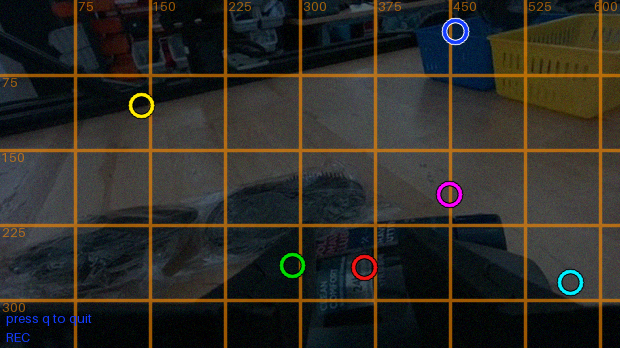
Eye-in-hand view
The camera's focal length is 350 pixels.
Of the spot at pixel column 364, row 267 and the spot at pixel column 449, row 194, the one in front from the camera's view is the spot at pixel column 364, row 267.
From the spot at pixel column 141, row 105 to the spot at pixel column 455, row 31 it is 42.7 cm.
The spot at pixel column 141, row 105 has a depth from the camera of 47.9 cm.
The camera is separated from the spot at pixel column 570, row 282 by 13.8 cm.
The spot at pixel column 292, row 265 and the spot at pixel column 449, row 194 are 15.7 cm apart.
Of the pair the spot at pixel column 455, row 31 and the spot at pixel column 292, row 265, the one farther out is the spot at pixel column 455, row 31.
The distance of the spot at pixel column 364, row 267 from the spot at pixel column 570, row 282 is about 9.5 cm.
